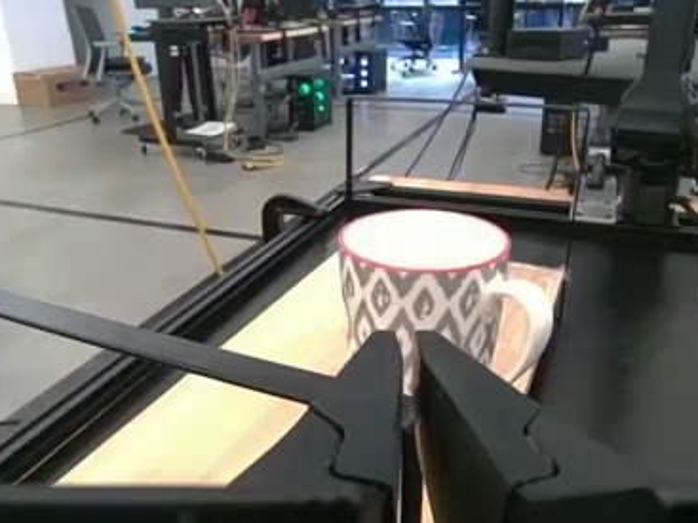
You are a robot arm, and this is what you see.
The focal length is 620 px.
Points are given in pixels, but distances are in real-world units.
straight-line distance the spot at pixel (402, 69) to the spot at pixel (0, 31): 3.35 m
range to the spot at pixel (232, 103): 4.16 m
est. distance the spot at pixel (96, 274) to the spot at pixel (487, 271): 2.44 m
est. distance the spot at pixel (331, 404) to the spot at pixel (232, 103): 4.30 m
distant one of the spot at pixel (96, 274), the spot at pixel (0, 31): The spot at pixel (0, 31)
more remote of the spot at pixel (329, 54) and the spot at pixel (487, 271): The spot at pixel (329, 54)
the spot at pixel (331, 404) observed depth: 0.08 m
the spot at pixel (402, 69) depth: 5.06 m
